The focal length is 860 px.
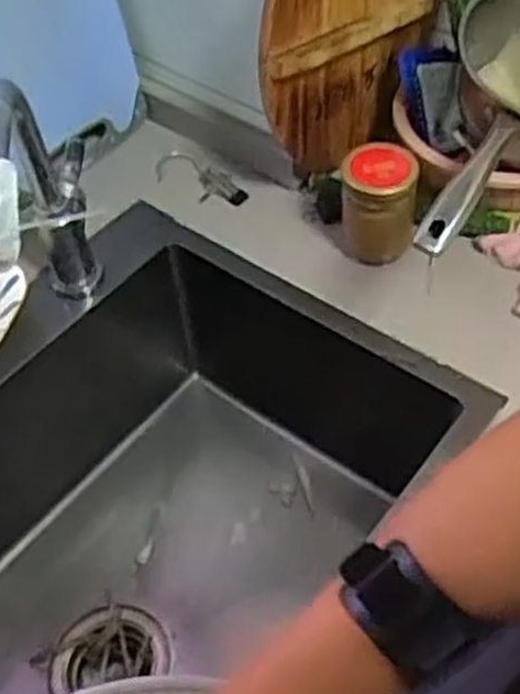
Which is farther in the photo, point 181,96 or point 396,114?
point 181,96

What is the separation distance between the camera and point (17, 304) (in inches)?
31.91

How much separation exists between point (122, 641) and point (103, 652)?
0.064ft

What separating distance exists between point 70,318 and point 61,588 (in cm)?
27.8

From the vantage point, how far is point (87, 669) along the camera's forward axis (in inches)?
33.55

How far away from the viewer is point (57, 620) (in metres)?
0.901

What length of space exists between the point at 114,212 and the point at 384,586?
655 mm

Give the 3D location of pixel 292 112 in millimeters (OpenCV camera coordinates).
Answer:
(32, -225, 815)

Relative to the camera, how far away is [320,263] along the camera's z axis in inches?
33.25

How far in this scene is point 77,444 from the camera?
1.085 metres

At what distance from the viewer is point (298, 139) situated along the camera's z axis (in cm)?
85.3

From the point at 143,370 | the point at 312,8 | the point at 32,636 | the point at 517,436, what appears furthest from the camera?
the point at 143,370

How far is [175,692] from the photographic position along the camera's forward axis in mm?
513

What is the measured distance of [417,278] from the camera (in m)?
0.802

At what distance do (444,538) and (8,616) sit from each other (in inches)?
24.95

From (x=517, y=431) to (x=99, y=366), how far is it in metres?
0.720

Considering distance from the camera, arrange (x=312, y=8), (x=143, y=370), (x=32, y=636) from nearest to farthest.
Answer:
(x=312, y=8) → (x=32, y=636) → (x=143, y=370)

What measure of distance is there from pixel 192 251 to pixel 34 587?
0.374 m

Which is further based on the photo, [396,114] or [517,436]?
[396,114]

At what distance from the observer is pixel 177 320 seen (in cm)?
94.9

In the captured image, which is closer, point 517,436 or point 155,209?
point 517,436

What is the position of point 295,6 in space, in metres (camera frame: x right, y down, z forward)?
(0.031, -0.306, 0.755)

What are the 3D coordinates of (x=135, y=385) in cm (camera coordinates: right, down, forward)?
(-14.8, 4.5, 105.0)
